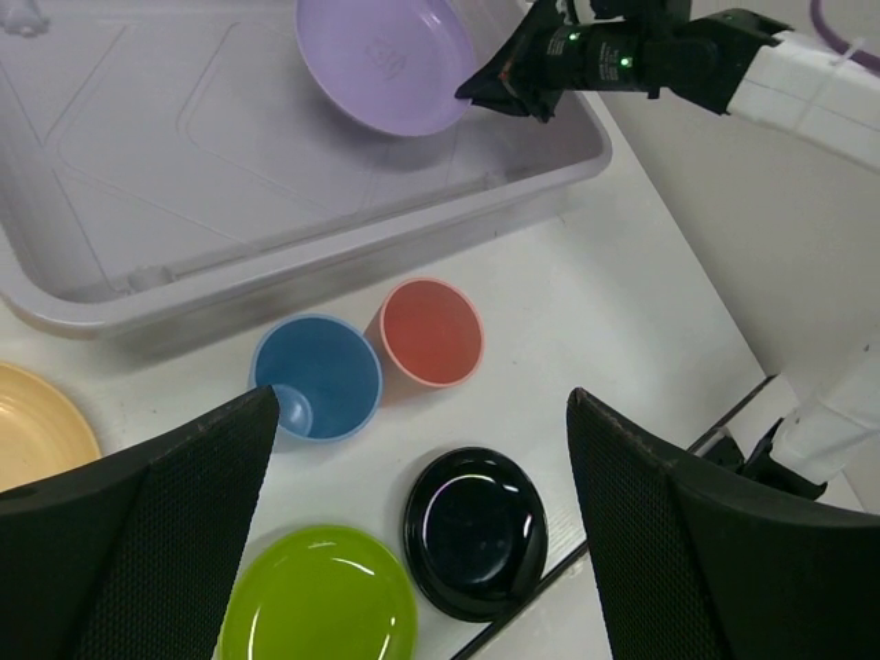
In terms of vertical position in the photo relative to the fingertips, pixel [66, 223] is further up.
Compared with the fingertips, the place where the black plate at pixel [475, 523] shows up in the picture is lower.
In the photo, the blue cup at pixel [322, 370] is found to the left of the gripper.
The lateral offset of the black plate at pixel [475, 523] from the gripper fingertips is 37mm to the right.
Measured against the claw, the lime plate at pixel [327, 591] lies left.
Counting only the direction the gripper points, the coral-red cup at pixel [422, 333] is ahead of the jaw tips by 213mm.
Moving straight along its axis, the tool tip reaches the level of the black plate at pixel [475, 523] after 100mm.
